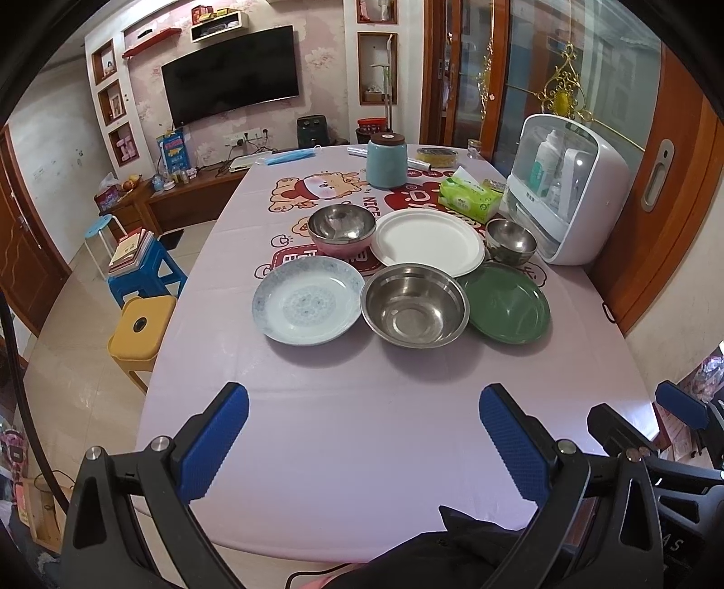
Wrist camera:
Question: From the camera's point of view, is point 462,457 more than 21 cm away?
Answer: yes

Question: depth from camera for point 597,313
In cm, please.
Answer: It's about 40.8 cm away.

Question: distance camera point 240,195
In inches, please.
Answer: Close to 28.1 in.

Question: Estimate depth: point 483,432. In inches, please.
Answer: I'd estimate 11.8 in.

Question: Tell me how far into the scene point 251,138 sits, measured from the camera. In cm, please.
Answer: Roughly 186.4 cm.

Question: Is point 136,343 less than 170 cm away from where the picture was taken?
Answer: yes

